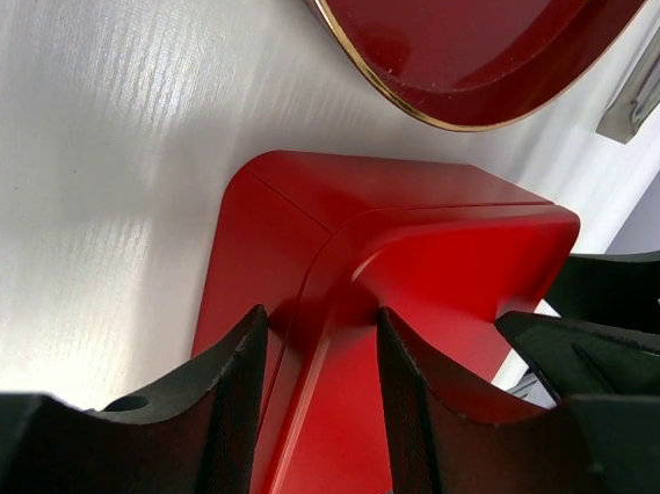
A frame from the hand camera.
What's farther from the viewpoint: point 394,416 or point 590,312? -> point 590,312
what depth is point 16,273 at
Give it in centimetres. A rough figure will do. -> ~13 cm
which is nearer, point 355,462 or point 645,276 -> point 355,462
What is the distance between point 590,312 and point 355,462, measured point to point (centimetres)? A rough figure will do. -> ~20 cm
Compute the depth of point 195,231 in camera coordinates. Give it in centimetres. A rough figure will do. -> ~16 cm
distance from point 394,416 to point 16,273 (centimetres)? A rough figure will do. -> ~11 cm
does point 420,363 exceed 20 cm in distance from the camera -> no
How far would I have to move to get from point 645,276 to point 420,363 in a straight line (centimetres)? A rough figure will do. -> ~25 cm
